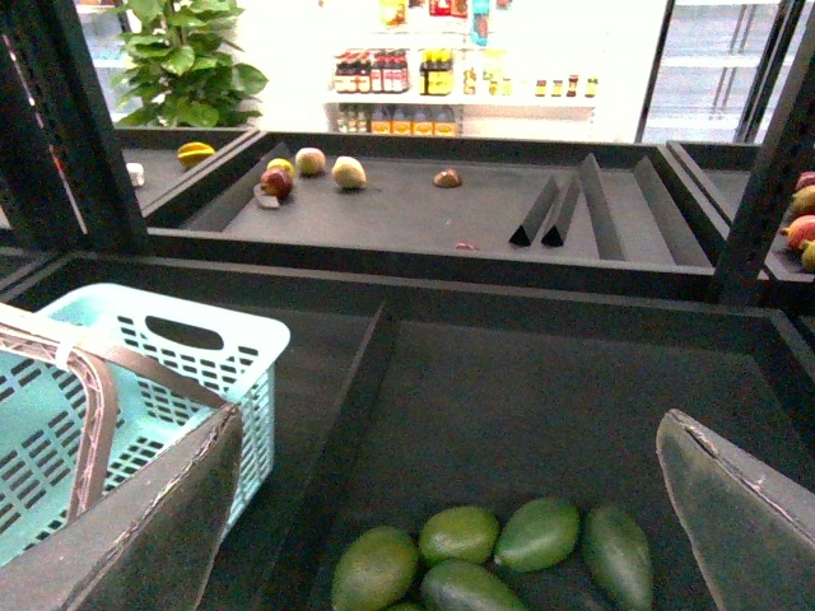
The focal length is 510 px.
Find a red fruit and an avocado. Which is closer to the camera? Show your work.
Red fruit: pixel (275, 181), depth ~ 126.6 cm
Avocado: pixel (377, 567), depth ~ 45.7 cm
Depths: 45.7 < 126.6
Closer to the camera: avocado
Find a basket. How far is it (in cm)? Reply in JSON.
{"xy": [43, 401], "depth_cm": 53.5}
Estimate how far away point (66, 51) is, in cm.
76.3
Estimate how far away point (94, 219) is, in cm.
88.9
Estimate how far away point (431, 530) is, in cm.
49.9
